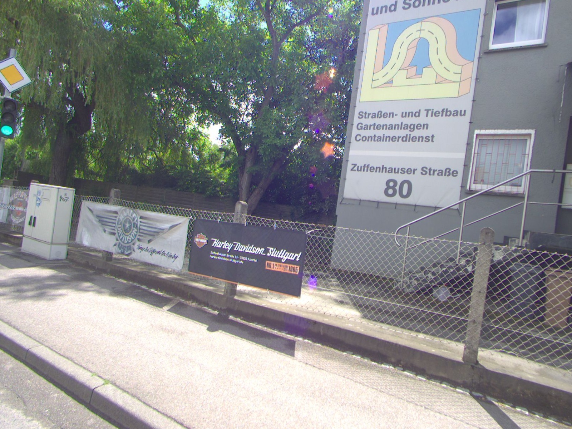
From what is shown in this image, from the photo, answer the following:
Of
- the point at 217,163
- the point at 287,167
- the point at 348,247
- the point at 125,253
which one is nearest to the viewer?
the point at 125,253

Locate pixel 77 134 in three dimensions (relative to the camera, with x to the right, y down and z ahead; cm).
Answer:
(-1074, -398, 1902)

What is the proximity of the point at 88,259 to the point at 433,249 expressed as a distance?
24.4 ft

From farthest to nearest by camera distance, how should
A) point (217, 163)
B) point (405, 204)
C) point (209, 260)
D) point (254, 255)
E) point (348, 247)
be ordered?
point (217, 163), point (348, 247), point (405, 204), point (209, 260), point (254, 255)

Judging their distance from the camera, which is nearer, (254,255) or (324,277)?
(254,255)

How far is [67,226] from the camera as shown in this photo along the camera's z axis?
23.3ft

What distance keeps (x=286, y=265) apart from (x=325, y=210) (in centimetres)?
1206

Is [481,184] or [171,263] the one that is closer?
[171,263]

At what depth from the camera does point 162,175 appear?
21.5 metres

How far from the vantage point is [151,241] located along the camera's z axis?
586cm

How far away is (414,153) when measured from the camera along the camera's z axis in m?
8.83

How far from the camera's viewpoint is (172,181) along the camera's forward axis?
70.8ft

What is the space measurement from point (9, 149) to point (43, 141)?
57.2 feet

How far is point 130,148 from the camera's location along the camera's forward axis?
17722 millimetres

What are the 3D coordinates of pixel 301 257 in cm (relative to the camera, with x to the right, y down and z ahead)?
(20, 52, 433)

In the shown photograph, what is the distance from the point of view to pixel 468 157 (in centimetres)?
815

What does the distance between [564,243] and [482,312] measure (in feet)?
5.73

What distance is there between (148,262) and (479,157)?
24.8 ft

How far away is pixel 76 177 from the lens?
2373cm

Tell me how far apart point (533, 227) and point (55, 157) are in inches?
840

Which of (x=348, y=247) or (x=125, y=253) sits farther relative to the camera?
(x=348, y=247)

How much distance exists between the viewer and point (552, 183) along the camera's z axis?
7205 millimetres

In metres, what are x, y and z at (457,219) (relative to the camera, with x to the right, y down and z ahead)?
(4.08, 0.12, 8.15)
